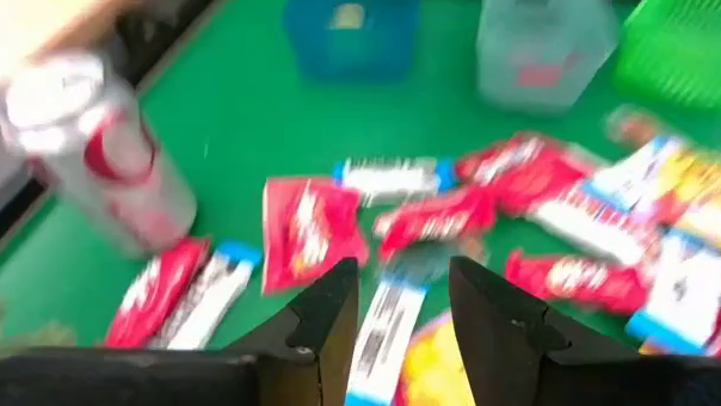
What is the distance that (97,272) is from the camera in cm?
26.9

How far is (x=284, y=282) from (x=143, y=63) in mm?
319

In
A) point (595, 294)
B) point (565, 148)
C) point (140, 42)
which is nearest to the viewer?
point (595, 294)

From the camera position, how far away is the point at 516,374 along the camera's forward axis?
6.6 cm

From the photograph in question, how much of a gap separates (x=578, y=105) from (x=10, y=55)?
59.6cm

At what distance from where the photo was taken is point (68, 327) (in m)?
0.245

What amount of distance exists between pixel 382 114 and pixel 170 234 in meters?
0.208

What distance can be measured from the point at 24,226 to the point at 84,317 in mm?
112

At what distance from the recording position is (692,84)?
0.336m

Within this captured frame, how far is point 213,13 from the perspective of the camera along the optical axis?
500 mm

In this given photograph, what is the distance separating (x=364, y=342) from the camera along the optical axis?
0.705 ft

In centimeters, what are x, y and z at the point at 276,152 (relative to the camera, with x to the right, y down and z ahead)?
(-7.3, -4.4, 33.6)

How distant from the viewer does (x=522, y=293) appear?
8.1 cm

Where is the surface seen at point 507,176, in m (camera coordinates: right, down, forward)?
(0.111, -0.020, 0.292)

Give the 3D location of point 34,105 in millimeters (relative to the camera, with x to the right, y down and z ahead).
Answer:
(-163, -49, 190)

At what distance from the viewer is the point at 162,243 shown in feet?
0.874

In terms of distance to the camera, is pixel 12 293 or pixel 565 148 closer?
pixel 12 293

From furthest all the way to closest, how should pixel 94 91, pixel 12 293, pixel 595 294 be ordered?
pixel 12 293 > pixel 595 294 > pixel 94 91

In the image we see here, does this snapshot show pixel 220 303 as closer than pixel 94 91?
No

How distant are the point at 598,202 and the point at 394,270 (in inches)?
5.84

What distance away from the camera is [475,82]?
0.384 metres

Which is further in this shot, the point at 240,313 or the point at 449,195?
the point at 449,195

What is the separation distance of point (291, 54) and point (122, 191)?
270 millimetres
